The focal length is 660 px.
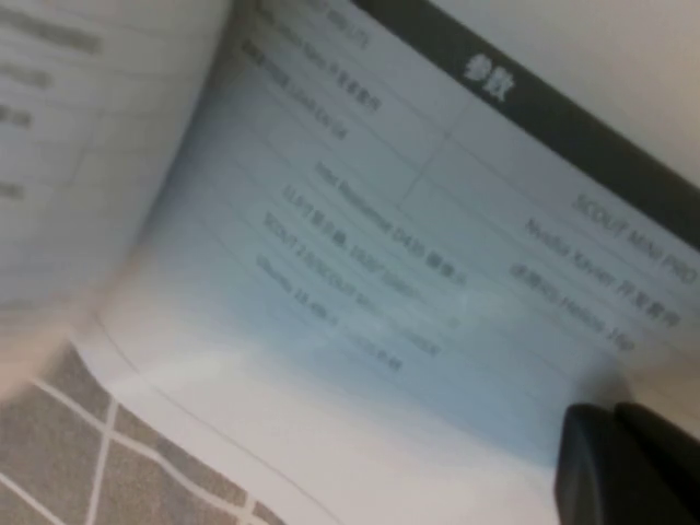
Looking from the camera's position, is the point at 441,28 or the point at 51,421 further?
the point at 51,421

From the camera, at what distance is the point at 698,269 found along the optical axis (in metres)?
0.113

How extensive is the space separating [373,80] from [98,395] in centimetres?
11.3

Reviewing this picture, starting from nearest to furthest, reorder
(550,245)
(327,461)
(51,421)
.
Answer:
(550,245) → (327,461) → (51,421)

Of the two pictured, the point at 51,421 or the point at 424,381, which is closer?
the point at 424,381

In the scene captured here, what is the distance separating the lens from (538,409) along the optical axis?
12.8 centimetres

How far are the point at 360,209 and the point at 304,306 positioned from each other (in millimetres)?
25

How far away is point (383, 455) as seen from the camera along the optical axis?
14.4 centimetres

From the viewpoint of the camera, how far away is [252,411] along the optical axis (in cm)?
15.6

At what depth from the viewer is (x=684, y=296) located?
0.115 metres

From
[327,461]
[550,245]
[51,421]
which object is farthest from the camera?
[51,421]

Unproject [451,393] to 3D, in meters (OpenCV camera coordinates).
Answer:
(0.021, 0.024, 0.134)

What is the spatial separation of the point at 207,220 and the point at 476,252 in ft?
0.199

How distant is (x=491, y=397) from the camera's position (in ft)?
0.430

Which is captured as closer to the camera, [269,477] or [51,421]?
[269,477]

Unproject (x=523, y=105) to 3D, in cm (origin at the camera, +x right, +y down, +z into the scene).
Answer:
(3.2, -3.1, 12.1)

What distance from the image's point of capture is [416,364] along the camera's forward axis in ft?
0.447

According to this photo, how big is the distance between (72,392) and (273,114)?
0.333 ft

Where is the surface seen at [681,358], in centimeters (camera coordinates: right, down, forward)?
(5.8, 1.4, 11.7)

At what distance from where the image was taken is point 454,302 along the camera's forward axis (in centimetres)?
13.1

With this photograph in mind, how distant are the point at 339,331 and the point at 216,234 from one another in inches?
1.40

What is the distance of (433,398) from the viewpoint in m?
0.136
